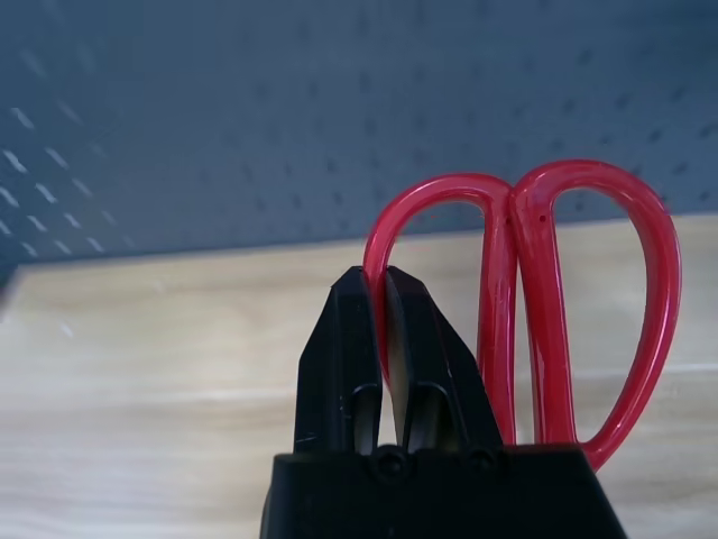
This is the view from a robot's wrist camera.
Input: distance from camera to the spot at [472, 268] in inches? No need to be exact.
Output: approximately 12 inches
Input: What depth would a depth sensor at the camera report for the spot at [284, 520] in inches? No need to be exact.
Output: approximately 2 inches
Input: which of the spot at [419, 512] and the spot at [389, 234] does the camera see from farther away
Output: the spot at [389, 234]
Input: Depth estimate for the spot at [669, 266], please. Use inches. No need to be exact.
Output: approximately 5 inches
Input: Camera distance of the spot at [493, 436] in inches? No need to be exact.
Output: approximately 3 inches
